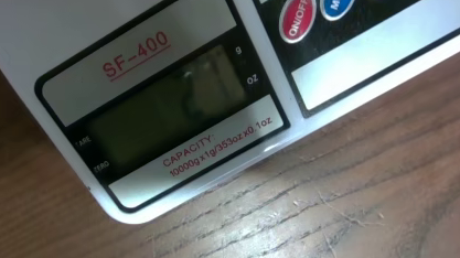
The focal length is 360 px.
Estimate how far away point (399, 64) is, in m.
0.12
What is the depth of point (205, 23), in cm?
11.0
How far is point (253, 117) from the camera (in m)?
0.12
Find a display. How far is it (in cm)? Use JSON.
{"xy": [166, 108], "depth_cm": 11.9}
